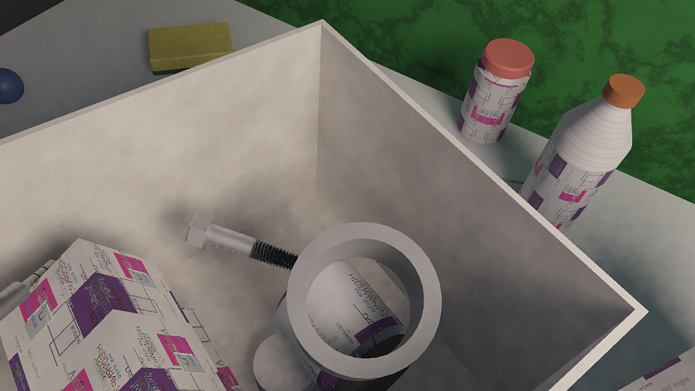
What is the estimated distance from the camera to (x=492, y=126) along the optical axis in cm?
60.4

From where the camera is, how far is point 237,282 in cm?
49.6

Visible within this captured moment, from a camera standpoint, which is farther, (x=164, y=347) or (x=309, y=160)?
(x=309, y=160)

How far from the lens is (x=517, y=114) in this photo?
0.732 m

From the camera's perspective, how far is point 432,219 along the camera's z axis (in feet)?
1.289

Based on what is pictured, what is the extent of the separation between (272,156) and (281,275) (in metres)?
0.120

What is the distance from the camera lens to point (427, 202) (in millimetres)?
388

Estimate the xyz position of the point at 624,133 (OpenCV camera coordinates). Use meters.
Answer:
(0.244, -0.054, 0.447)

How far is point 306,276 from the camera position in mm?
323

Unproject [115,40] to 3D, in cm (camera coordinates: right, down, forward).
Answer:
(-32.2, -21.5, 70.5)

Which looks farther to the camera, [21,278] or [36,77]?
[36,77]

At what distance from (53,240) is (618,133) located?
0.472 metres

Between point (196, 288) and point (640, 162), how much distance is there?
588 mm

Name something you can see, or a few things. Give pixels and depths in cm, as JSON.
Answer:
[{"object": "plug", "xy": [19, 291], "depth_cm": 31.0}, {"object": "jar", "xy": [495, 90], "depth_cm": 56.1}, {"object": "cap", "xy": [279, 367], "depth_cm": 42.2}]

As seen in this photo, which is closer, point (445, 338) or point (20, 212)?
point (20, 212)

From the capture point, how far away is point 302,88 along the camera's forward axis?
43.5cm

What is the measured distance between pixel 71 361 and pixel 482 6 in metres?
0.593

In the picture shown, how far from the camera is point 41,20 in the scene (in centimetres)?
71.9
